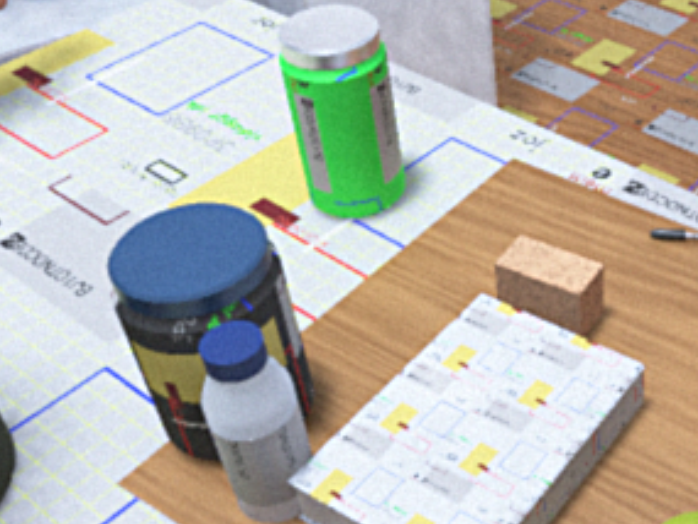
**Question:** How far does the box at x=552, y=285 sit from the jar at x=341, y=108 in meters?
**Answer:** Approx. 0.189 meters

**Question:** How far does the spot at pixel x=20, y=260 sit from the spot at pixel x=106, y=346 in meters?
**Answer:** Approx. 0.121 meters

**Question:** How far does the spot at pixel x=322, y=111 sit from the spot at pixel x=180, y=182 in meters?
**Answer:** Approx. 0.170 meters

